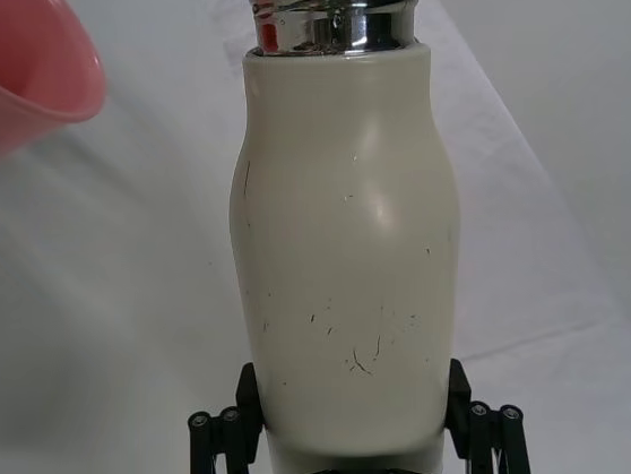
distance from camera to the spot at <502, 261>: 52.7 cm
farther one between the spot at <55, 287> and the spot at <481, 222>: the spot at <481, 222>
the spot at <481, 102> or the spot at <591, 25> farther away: the spot at <591, 25>
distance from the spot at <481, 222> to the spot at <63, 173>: 45.6 cm
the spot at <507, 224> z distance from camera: 53.1 cm
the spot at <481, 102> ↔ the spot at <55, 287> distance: 56.8 cm
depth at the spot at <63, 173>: 23.3 cm
